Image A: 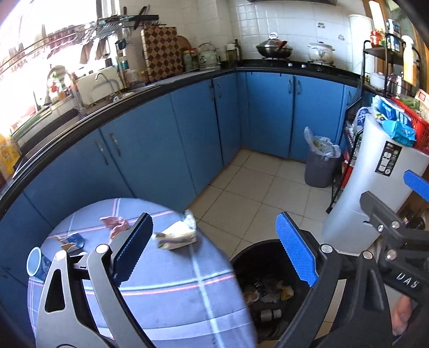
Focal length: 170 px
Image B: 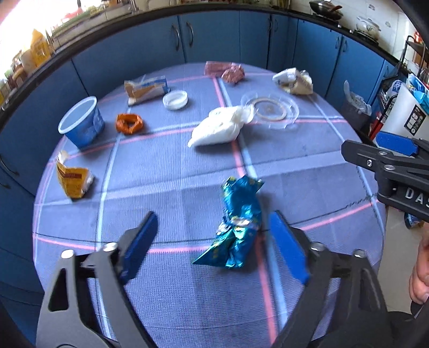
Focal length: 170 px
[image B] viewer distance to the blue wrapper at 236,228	11.8 cm
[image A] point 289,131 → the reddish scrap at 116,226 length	128.3 cm
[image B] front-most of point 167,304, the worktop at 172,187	point 167,304
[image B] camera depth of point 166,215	15.2 cm
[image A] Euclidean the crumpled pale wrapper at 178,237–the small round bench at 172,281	7.6 cm
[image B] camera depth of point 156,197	16.3 cm
